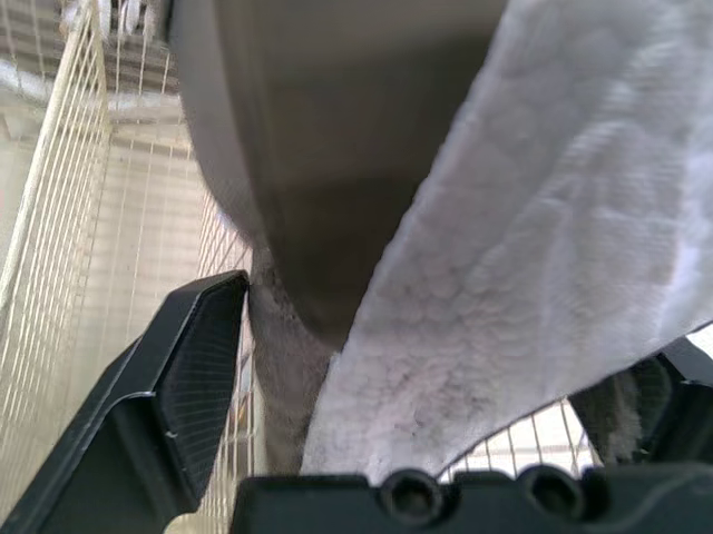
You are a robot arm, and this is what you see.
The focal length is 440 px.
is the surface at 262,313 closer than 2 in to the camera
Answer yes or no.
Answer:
No
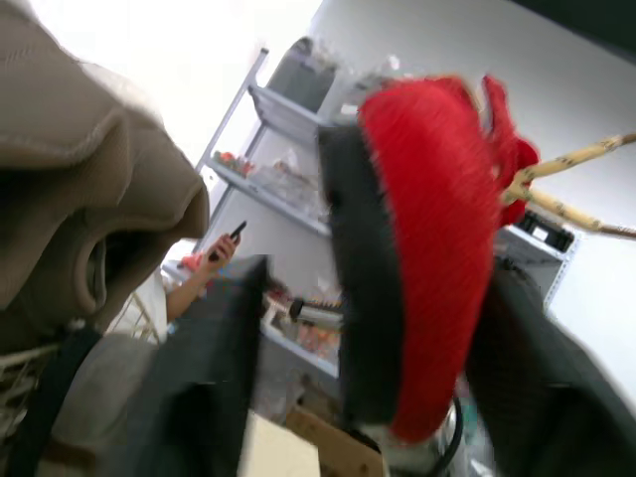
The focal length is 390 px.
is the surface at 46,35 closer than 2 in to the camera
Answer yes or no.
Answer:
No
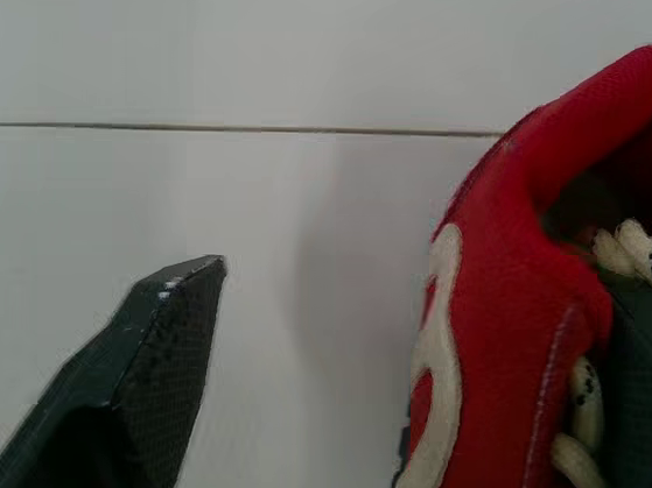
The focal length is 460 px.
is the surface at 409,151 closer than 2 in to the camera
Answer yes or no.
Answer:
No
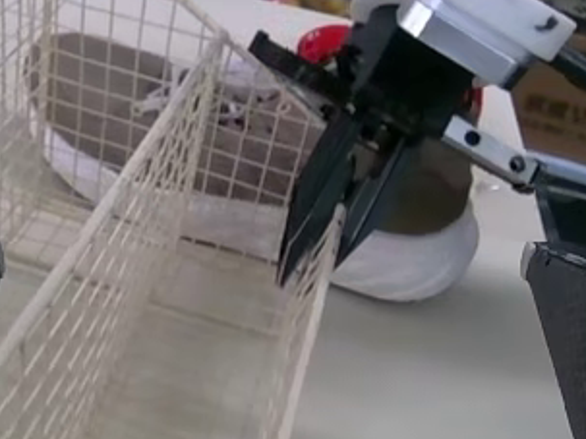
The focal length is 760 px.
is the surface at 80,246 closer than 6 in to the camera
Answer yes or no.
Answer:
No
